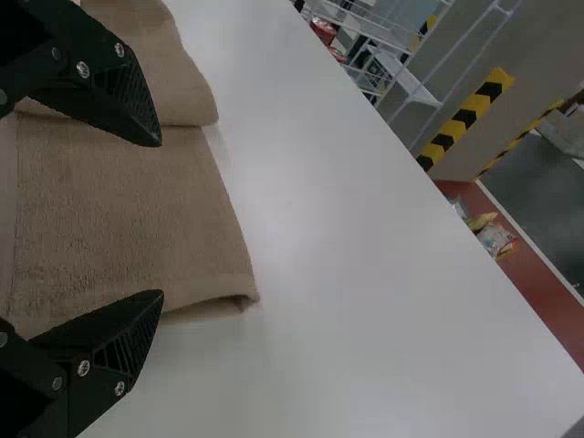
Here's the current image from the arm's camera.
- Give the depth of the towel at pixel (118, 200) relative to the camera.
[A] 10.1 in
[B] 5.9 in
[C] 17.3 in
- A
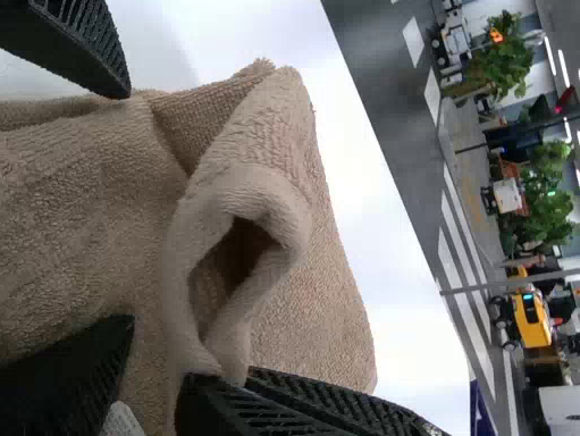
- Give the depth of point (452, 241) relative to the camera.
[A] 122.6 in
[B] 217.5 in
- B
